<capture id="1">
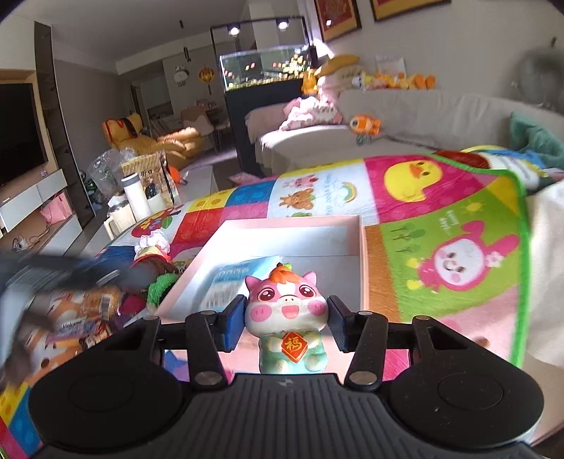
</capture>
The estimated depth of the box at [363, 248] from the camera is 0.27 m.
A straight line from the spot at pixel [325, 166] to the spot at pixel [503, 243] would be 0.42 m long.
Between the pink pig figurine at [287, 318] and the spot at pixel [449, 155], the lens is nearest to the pink pig figurine at [287, 318].
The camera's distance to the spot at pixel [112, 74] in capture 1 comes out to 3.53 m.
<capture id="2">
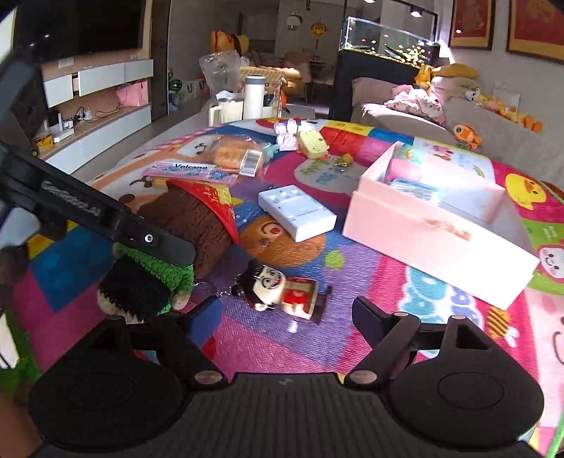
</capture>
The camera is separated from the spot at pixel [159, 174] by 0.29 m.
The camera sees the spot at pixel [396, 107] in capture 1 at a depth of 1.19 m.
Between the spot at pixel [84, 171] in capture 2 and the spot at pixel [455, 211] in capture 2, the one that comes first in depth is the spot at pixel [455, 211] in capture 2.
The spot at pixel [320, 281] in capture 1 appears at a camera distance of 0.33 m.
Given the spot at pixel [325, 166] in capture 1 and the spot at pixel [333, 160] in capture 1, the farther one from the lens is the spot at pixel [333, 160] in capture 1.
